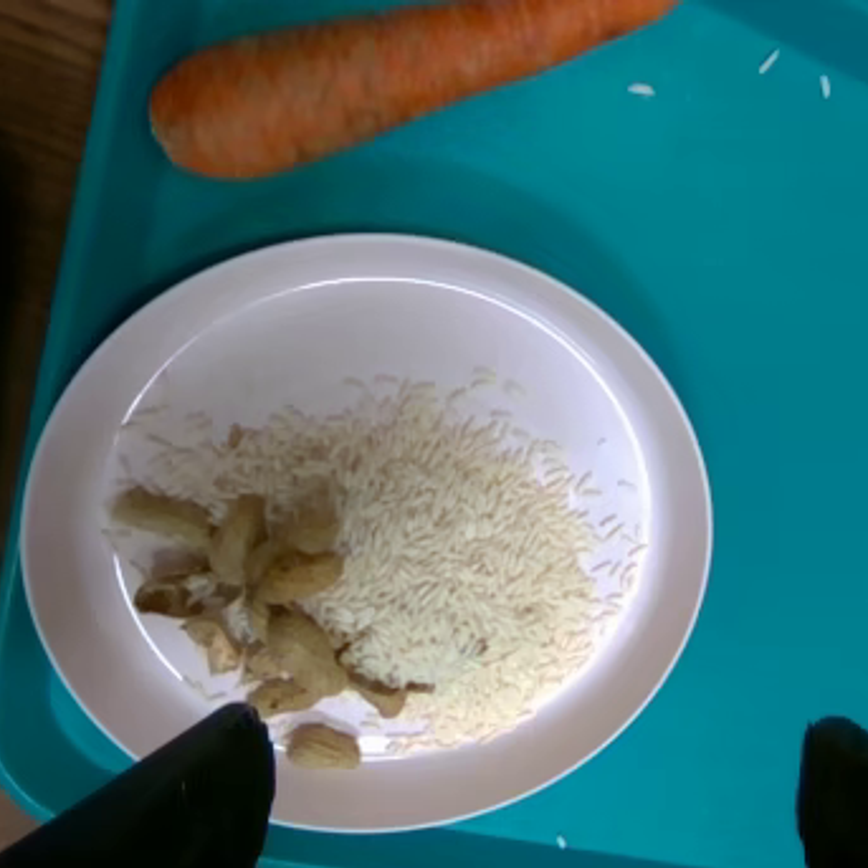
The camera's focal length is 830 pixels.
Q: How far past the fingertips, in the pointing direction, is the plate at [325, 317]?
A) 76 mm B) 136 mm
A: B
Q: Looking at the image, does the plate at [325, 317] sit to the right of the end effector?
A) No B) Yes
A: A
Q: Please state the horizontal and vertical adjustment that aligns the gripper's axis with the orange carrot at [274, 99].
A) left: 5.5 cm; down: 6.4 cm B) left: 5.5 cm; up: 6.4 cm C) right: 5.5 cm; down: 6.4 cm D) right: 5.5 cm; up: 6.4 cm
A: B
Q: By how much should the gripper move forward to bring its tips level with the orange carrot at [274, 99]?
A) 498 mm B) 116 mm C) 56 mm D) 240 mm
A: B
